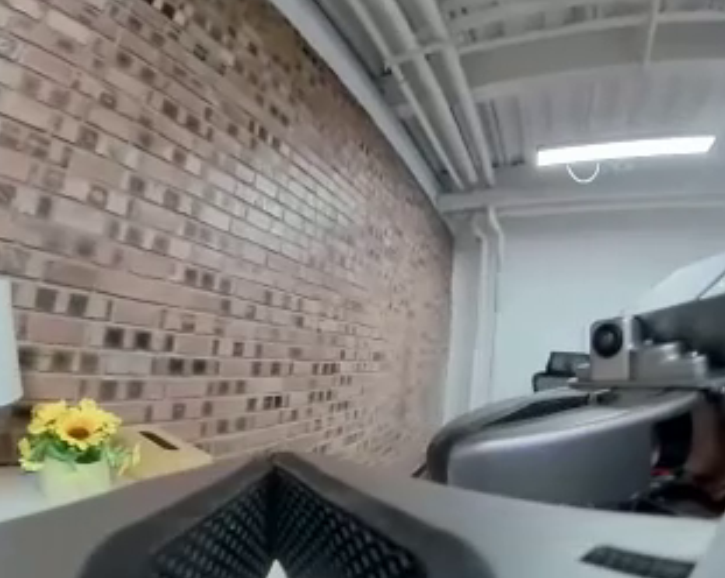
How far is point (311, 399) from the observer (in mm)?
1368

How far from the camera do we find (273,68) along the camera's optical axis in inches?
44.80

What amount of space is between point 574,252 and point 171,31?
3621mm

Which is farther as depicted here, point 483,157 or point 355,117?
point 483,157

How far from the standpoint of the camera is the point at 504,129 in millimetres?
2837

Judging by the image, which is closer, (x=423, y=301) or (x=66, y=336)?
(x=66, y=336)

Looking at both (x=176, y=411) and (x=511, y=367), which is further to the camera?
(x=511, y=367)

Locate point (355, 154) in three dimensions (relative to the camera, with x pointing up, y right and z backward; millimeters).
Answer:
(674, -18, -1725)

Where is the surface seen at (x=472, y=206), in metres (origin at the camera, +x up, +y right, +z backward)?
(0.727, 0.990, -3.164)

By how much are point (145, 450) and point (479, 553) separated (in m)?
0.722

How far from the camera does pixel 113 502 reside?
2.46 inches

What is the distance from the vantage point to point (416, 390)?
2665mm

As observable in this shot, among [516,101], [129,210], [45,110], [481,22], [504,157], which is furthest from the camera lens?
[504,157]

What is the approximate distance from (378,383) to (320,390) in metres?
0.626

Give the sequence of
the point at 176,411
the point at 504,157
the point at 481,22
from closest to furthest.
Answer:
the point at 176,411, the point at 481,22, the point at 504,157

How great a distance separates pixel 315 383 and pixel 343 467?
1352 millimetres

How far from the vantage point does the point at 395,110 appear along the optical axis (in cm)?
227.4

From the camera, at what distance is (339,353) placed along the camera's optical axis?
5.146 feet

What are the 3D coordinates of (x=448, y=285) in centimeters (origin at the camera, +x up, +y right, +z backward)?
(3.3, 85.9, -358.7)

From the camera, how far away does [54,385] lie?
0.512 meters

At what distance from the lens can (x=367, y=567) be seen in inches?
2.57

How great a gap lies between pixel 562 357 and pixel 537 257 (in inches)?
50.06

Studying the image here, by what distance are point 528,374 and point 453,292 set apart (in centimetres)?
108.4
